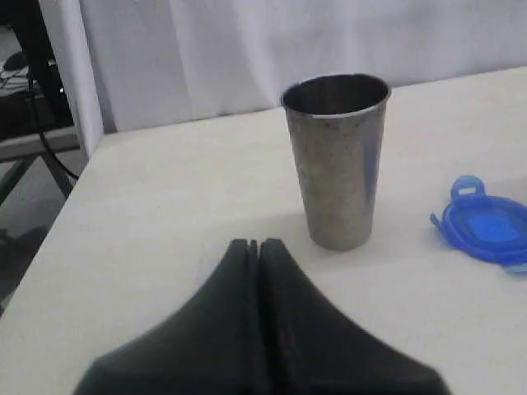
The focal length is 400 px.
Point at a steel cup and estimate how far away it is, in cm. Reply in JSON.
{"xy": [337, 161], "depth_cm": 32.1}
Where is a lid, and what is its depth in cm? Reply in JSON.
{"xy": [486, 231], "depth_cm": 35.9}
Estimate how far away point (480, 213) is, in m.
0.378
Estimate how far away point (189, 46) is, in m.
0.614
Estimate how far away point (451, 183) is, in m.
0.420
